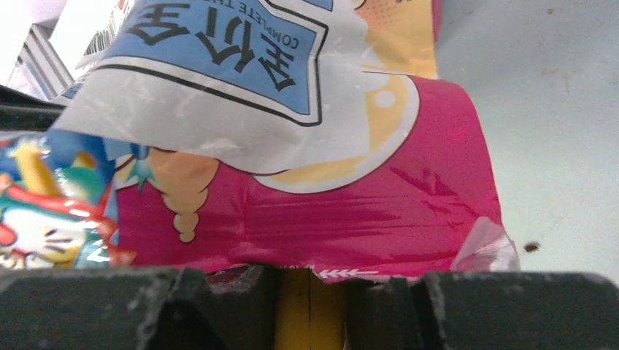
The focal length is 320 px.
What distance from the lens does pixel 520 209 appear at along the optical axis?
259mm

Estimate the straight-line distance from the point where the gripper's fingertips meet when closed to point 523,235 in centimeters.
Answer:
21.1

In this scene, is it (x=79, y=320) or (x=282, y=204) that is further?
(x=282, y=204)

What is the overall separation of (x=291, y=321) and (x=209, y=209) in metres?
0.038

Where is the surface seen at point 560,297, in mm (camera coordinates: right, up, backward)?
(26, -12, -32)

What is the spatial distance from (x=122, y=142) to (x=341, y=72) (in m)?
0.059

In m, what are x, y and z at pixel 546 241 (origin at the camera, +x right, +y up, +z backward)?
(0.191, -0.054, -0.253)

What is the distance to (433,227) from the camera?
0.250ft

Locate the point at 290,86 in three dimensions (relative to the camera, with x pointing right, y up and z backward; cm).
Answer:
(-0.6, 2.4, -8.5)

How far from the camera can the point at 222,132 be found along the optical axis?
0.246 feet

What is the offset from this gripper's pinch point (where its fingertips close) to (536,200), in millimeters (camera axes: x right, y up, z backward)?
(184, -3, -105)

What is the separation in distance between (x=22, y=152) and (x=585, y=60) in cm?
32.9

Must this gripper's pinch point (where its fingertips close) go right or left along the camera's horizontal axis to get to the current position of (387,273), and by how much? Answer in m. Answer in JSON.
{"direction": "right", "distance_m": 0.019}

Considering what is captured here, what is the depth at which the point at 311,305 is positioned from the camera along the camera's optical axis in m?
0.087

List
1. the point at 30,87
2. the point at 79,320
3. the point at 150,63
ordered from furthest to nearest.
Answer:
the point at 30,87 → the point at 150,63 → the point at 79,320

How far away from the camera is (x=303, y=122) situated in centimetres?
8.2

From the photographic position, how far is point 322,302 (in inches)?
3.44

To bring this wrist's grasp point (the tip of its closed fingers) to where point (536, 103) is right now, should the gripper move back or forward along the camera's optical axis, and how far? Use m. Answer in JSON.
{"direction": "forward", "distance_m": 0.101}

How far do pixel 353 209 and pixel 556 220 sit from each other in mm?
257

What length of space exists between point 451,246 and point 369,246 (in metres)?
0.020

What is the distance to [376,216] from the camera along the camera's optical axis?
0.075 meters

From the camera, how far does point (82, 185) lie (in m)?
0.065

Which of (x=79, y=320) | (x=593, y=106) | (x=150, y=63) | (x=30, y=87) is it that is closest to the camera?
(x=79, y=320)

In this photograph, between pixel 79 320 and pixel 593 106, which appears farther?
pixel 593 106

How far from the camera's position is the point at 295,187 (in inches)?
2.97

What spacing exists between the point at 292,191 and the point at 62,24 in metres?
0.644

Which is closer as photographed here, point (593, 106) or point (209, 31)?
point (209, 31)
